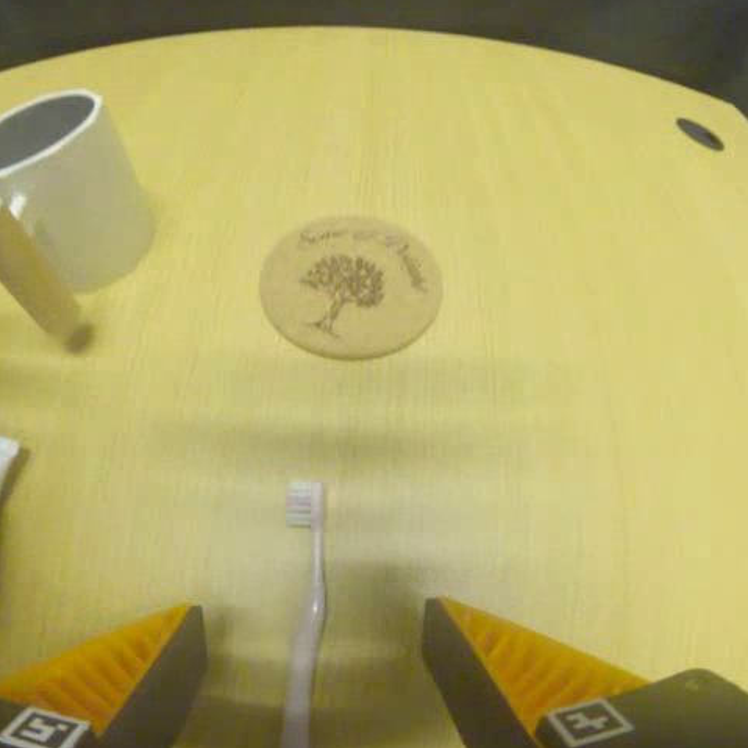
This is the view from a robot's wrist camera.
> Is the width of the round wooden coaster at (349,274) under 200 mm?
Yep.
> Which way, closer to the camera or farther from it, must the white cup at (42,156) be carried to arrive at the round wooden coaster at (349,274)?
Farther.
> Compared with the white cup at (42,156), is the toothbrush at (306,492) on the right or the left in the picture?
Right.
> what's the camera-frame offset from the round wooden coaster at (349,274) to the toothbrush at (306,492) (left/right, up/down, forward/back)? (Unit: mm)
Left by 22 mm, then down by 119 mm, then back by 52 mm.
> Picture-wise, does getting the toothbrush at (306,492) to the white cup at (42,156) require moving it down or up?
Up.
